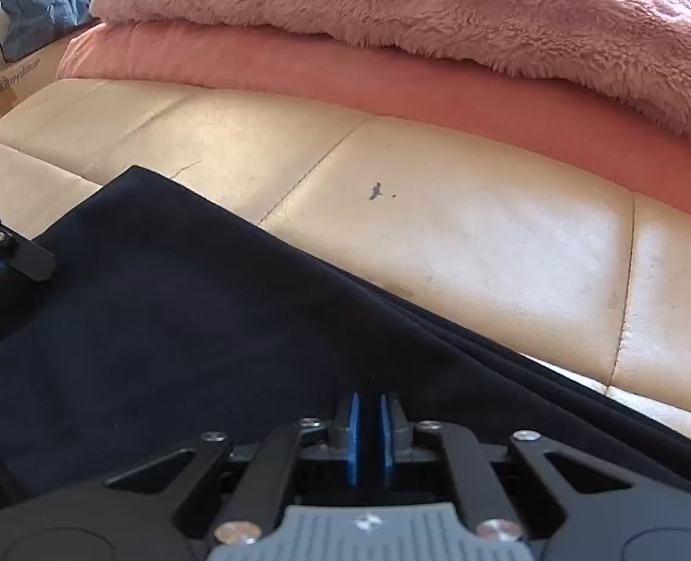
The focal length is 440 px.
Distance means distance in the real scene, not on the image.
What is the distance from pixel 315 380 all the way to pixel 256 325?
0.034 m

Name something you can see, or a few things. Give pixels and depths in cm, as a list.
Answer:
- fluffy pink blanket (493, 9): 27.6 cm
- pants (186, 351): 16.4 cm
- cream leather cushion (493, 233): 21.6 cm
- blue bag (56, 2): 90.4 cm

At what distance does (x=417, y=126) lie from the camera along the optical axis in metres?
0.291

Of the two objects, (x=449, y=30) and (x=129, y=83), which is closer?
(x=449, y=30)

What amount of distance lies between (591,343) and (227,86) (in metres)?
0.373

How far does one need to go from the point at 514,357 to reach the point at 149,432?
0.463 feet

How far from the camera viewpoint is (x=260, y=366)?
15.9 centimetres

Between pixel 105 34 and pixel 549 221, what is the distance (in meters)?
0.667

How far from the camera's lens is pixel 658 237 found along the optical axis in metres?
0.199

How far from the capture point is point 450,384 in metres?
0.148

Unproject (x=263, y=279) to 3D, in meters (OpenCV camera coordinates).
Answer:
(-0.034, -0.001, 0.183)

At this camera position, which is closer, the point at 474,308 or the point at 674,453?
the point at 674,453

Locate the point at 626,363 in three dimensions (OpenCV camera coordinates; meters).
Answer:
(0.119, 0.034, 0.157)

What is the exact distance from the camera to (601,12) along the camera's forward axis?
0.234m

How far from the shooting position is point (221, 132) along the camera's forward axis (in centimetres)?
32.1

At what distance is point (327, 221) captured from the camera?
0.783ft

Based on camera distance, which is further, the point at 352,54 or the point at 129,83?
the point at 129,83

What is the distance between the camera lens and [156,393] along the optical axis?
0.152 metres
